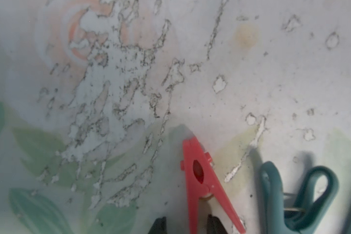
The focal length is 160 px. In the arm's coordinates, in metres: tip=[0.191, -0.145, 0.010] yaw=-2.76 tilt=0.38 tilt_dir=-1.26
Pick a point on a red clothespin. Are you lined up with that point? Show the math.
Red clothespin: at (198, 180)
Going straight down, the gripper lands at: (186, 218)
Error right in the image ≈ 0.005 m
Error up in the image ≈ 0.024 m
Image right, in the arm's axes = (cos(yaw), sin(yaw)) = (cos(-2.76), sin(-2.76)) = (-0.928, -0.372)
Image up, in the arm's axes = (-sin(yaw), cos(yaw)) = (0.372, -0.928)
Move = error right * image right + error up * image up = 0.005 * (-0.928, -0.372) + 0.024 * (0.372, -0.928) = (0.004, -0.024) m
New position = tip + move = (0.191, -0.145) + (0.004, -0.024) = (0.195, -0.169) m
Length of the move = sqrt(0.004^2 + (-0.024)^2) = 0.024 m
Lined up (within 0.02 m)? 0.024 >= 0.02, so no
